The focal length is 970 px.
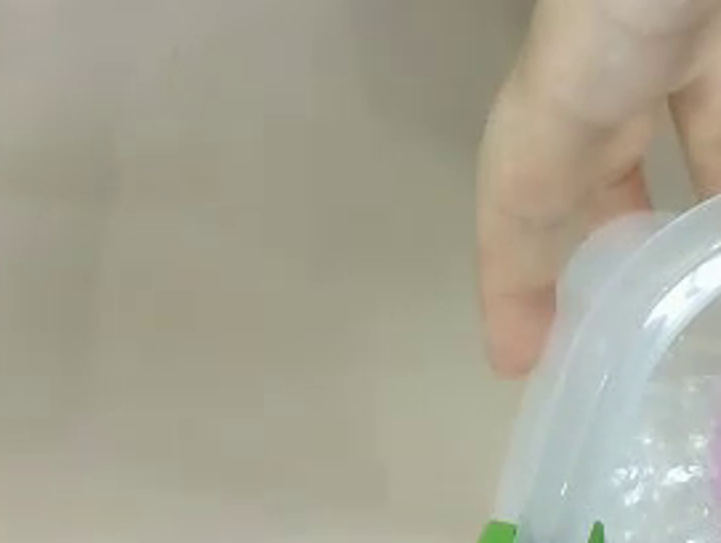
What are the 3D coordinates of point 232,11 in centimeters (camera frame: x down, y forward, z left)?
(-9.9, 36.1, 5.0)

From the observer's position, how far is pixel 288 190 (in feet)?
1.25

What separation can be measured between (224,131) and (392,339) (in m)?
0.11

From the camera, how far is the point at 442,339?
400mm

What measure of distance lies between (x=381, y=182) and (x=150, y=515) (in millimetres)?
186

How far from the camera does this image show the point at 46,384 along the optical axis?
0.41 metres

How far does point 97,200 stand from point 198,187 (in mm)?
43

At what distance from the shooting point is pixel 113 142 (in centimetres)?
37.6

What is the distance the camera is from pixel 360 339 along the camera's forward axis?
0.40 meters

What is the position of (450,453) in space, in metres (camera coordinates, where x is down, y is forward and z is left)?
(0.080, 0.417, -0.039)

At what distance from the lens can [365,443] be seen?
41.5 centimetres

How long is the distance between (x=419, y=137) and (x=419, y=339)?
8.5 cm

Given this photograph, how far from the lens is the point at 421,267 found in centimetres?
39.1

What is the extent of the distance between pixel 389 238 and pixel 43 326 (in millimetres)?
153

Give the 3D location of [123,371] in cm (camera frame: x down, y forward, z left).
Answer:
(4.2, 40.7, 10.2)

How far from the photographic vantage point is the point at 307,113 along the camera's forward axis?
1.222ft

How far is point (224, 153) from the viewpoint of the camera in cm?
37.8

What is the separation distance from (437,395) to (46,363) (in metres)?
0.17
